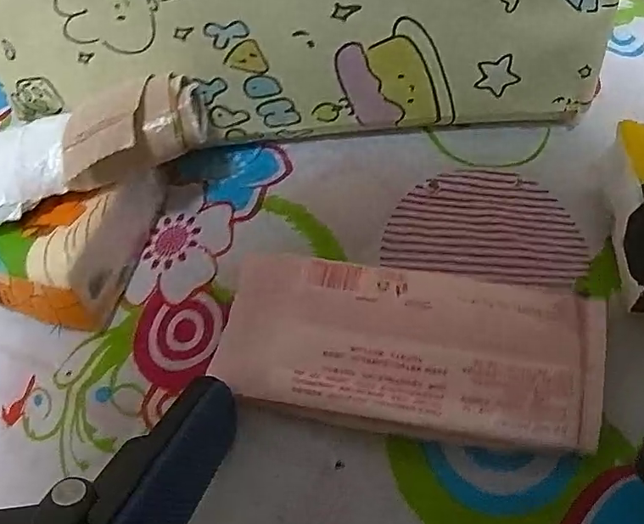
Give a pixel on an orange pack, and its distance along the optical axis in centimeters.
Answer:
(49,260), 12.5 centimeters

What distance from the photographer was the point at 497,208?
0.145 meters

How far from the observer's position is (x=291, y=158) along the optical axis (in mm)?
169

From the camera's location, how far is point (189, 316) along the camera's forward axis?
0.141 metres

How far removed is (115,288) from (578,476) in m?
0.130

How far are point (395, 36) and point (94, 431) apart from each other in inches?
5.27

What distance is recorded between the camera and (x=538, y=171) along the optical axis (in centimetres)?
15.1

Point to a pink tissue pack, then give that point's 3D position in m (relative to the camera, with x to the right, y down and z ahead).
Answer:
(421,352), at (0.022, 0.020, 0.114)

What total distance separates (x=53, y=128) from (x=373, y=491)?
12.6cm

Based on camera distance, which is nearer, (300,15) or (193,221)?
(300,15)

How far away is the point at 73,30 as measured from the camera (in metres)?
0.128

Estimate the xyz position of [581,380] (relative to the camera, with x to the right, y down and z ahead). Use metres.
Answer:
(0.058, 0.028, 0.106)

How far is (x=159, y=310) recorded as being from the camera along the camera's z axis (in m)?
0.143

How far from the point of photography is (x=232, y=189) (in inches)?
6.45

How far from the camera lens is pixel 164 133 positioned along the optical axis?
0.428ft

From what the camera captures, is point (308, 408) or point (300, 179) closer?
point (308, 408)

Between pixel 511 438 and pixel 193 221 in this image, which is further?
pixel 193 221

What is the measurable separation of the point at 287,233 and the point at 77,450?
8.6 cm

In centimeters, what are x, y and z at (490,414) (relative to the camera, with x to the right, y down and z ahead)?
(3.5, 3.3, 10.5)
